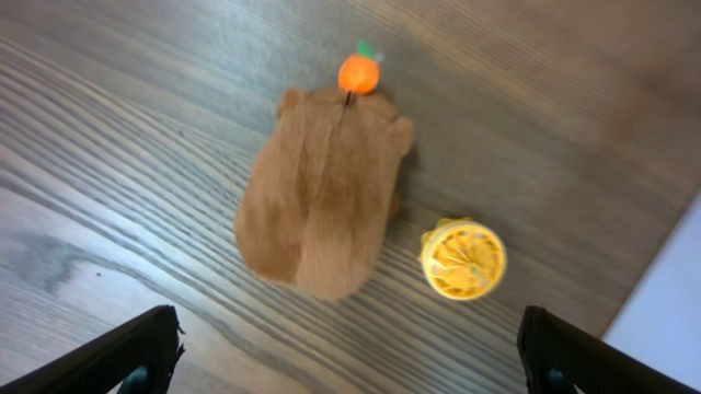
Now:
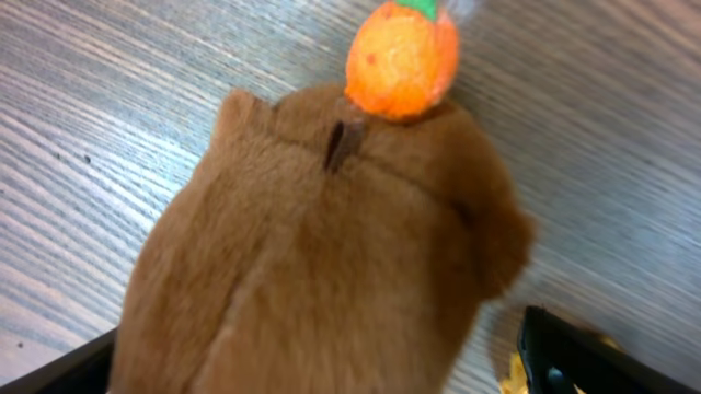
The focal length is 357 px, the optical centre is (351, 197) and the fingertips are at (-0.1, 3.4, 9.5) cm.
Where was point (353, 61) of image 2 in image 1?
[343, 74]
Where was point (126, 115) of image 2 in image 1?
[208, 106]
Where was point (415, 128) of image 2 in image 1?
[369, 96]
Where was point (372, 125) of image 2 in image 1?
[356, 94]
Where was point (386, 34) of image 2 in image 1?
[357, 65]
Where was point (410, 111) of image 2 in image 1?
[367, 90]
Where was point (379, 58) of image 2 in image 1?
[355, 72]
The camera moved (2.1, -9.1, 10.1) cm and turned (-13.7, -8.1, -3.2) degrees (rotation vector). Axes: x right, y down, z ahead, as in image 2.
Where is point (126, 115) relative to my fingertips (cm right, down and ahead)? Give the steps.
Match in image 1: (208, 106)
Lens distortion: small
Without the rotation = (208, 106) rotated by (13.7, 8.1, 3.2) degrees = (261, 7)
Disparity in x = 261 - 126 = 135 px
Pixels from centre = 261 - 351 = -90 px
Depth = (focal length * move right - pixels from centre * move ahead) / disparity = (357 * 2.1 - (-90) * 10.1) / 135 = (749.7 - (-909)) / 135 = 1658.7 / 135 = 12.3 cm
Right of the camera: about -7.9 cm
Down from the camera: about -2.9 cm
From the fingertips = (right, down, depth) - fingertips = (-7.9, -2.9, 12.3) - (-0.1, 3.4, 9.5) = (-7.8, -6.3, 2.8) cm
Between the fingers? no
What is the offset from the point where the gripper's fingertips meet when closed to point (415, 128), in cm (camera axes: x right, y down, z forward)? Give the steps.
Match in image 1: (369, 96)
Lens distortion: small
Without the rotation = (369, 96) rotated by (13.7, 8.1, 3.2) degrees = (434, -5)
Disparity in y = -5 - 128 = -133 px
Pixels from centre = -5 - 197 = -202 px
Depth = (focal length * move down - pixels from centre * move ahead) / disparity = (357 * (-9.1) - (-202) * 10.1) / (-133) = (-3248.7 - (-2040.2)) / (-133) = -1208.5 / (-133) = 9.1 cm
Right of the camera = (x - centre x) * depth / focal length = (415 - 351) * 9.1 / 357 = 1.6 cm
Down from the camera = (y - centre y) * depth / focal length = (128 - 197) * 9.1 / 357 = -1.8 cm
From the fingertips = (right, down, depth) - fingertips = (1.6, -1.8, 9.1) - (-0.1, 3.4, 9.5) = (1.7, -5.2, -0.4) cm
Between the fingers? no
